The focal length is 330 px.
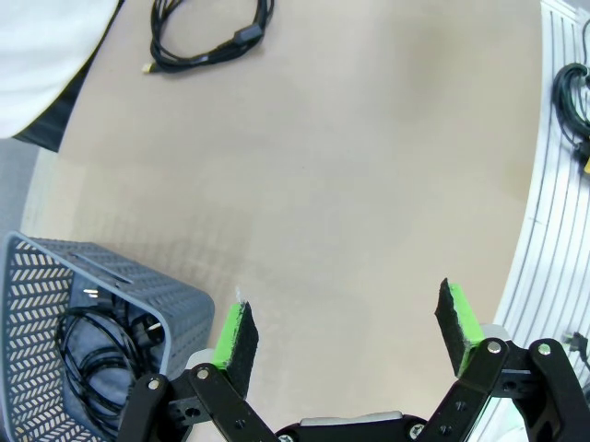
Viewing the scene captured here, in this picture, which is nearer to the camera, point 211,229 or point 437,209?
point 437,209

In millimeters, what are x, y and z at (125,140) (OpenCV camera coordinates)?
(-213, -107, 369)

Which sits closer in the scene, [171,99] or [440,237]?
[440,237]

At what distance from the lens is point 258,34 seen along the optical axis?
1.063 feet

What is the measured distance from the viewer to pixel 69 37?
336 mm

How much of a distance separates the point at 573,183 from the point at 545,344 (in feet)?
1.803

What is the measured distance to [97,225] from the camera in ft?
1.217

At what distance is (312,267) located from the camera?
341 millimetres

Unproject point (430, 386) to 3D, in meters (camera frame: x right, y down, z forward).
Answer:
(0.148, 0.178, 0.325)

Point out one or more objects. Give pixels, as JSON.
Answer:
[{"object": "cable", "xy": [205, 60]}]

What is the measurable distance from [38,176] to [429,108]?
6.371 ft

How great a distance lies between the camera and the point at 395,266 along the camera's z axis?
333mm

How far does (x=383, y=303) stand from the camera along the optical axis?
0.333m

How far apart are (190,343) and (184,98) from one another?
0.894 feet

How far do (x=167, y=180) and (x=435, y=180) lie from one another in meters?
0.295

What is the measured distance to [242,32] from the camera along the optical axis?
0.322 meters

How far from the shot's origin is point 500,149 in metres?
0.322

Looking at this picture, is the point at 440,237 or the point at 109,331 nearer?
the point at 440,237
